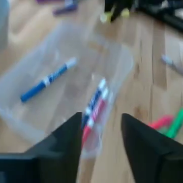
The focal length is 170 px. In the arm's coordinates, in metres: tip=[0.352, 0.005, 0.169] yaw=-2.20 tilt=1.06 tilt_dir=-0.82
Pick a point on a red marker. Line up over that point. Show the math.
Red marker: at (90, 127)
Where the gripper would land: (61, 176)
Error right in the image ≈ 0.036 m
Error up in the image ≈ 0.071 m
Image right, in the arm's axes = (cos(yaw), sin(yaw)) = (cos(-2.20), sin(-2.20)) = (-0.589, -0.808)
Image up, in the arm's axes = (-sin(yaw), cos(yaw)) = (0.808, -0.589)
Move = error right · image right + error up · image up = 0.036 · (-0.589, -0.808) + 0.071 · (0.808, -0.589) = (0.036, -0.071) m
New position = tip + move = (0.352, 0.005) + (0.036, -0.071) = (0.388, -0.066) m
Distance to move = √(0.036² + (-0.071)²) = 0.080 m
Lined up to begin with (within 0.02 m)? 0.080 ≥ 0.02, so no
